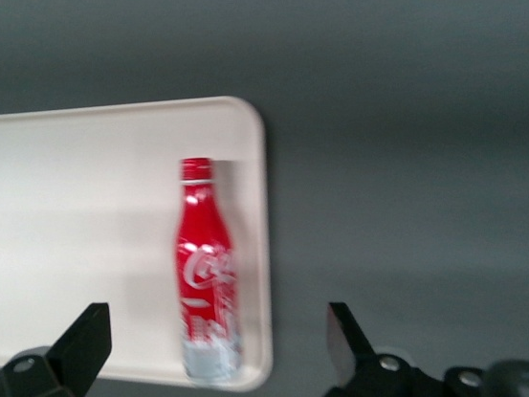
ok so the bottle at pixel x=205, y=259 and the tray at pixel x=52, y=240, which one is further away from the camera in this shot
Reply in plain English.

The tray sits farther back.

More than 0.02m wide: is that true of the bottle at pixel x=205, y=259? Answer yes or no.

yes

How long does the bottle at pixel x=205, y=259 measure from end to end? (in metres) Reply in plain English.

It's about 0.199m long.

